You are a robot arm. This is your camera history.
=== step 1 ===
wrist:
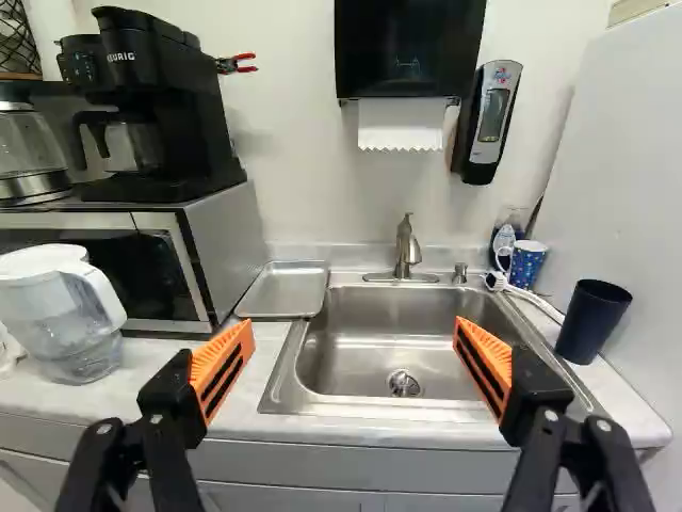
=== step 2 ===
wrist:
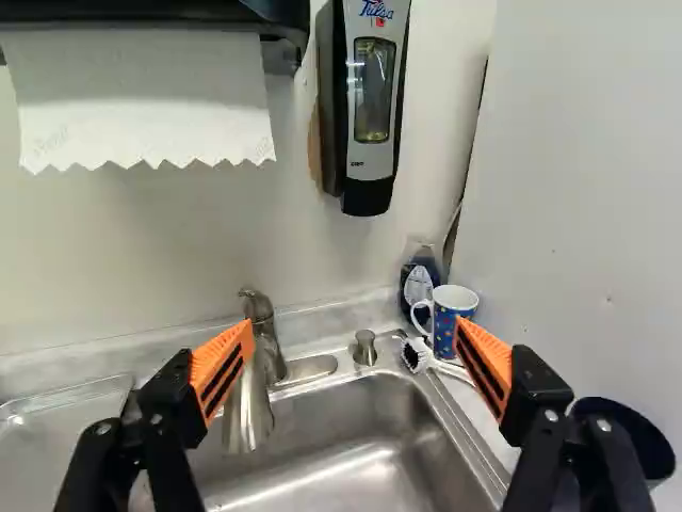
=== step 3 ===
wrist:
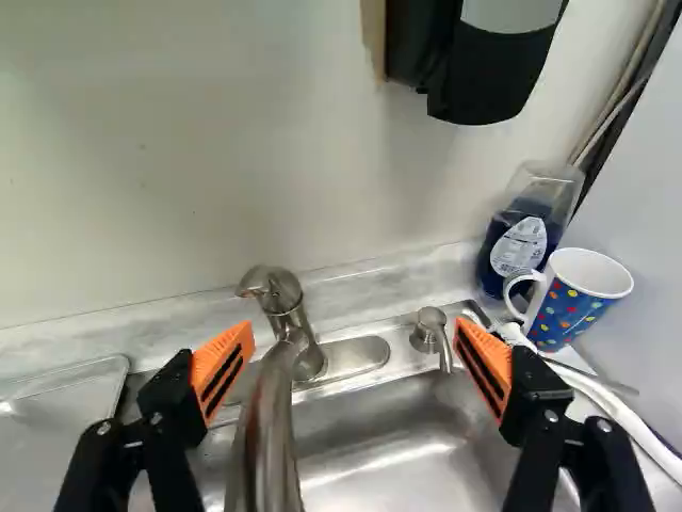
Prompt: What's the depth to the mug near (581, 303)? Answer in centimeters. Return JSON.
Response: {"value_cm": 29.8}

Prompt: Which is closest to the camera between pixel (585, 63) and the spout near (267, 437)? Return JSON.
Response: {"value": "spout near (267, 437)"}

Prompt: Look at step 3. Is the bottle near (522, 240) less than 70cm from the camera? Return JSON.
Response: {"value": true}

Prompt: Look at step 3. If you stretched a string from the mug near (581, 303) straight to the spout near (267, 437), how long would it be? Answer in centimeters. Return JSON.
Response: {"value_cm": 36.1}

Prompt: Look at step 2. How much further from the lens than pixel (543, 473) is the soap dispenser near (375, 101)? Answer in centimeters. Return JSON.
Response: {"value_cm": 27.1}

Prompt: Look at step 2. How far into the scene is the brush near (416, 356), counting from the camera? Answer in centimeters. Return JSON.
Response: {"value_cm": 49.9}

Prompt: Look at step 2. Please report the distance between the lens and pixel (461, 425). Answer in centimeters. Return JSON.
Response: {"value_cm": 42.3}

